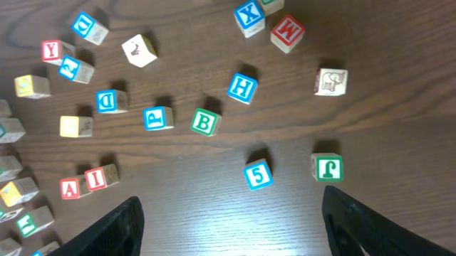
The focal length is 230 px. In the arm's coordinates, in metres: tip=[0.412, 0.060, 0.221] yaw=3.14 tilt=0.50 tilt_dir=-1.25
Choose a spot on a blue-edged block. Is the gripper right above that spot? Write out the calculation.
Blue-edged block: at (243, 86)
Spot straight below the gripper: (254, 162)
Offset right in the image ≈ -0.013 m
Offset up in the image ≈ 0.096 m
Image right, in the arm's axes = (cos(yaw), sin(yaw)) = (cos(3.14), sin(3.14)) = (-1.000, 0.002)
Image up, in the arm's axes = (-sin(yaw), cos(yaw)) = (-0.002, -1.000)
Move = offset right × image right + offset up × image up = -0.013 × (-1.000, 0.002) + 0.096 × (-0.002, -1.000) = (0.013, -0.096) m
New position = tip + move = (0.412, 0.060) + (0.013, -0.096) = (0.425, -0.036) m
Distance to move = √(0.013² + (-0.096)²) = 0.097 m
Lined up (within 0.02 m)? 0.097 ≥ 0.02, so no
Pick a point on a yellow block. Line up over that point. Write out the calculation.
Yellow block: at (23, 81)
Spot straight below the gripper: (254, 162)
Offset right in the image ≈ -0.348 m
Offset up in the image ≈ 0.115 m
Image right, in the arm's axes = (cos(yaw), sin(yaw)) = (cos(3.14), sin(3.14)) = (-1.000, 0.002)
Image up, in the arm's axes = (-sin(yaw), cos(yaw)) = (-0.002, -1.000)
Move = offset right × image right + offset up × image up = -0.348 × (-1.000, 0.002) + 0.115 × (-0.002, -1.000) = (0.348, -0.116) m
New position = tip + move = (0.412, 0.060) + (0.348, -0.116) = (0.760, -0.056) m
Distance to move = √(0.348² + (-0.116)²) = 0.367 m
Lined up already (within 0.02 m)? 0.367 ≥ 0.02, so no
